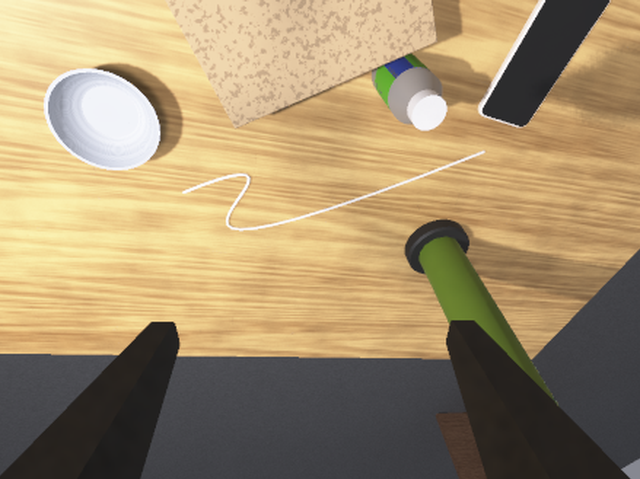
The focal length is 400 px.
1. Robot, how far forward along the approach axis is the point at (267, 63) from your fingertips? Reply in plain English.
11.4 inches along the approach axis.
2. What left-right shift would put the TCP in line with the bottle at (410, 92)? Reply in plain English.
Approximately 3.3 inches to the right.
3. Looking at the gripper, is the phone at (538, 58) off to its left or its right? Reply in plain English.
Hmm, right.
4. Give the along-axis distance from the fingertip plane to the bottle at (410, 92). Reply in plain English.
It's 11.0 inches.
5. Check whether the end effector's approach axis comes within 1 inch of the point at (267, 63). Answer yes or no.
no
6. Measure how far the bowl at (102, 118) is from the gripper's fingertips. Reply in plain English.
I estimate 15.3 inches.
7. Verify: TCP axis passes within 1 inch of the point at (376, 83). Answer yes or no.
no
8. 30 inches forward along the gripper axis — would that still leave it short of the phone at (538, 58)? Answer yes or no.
no
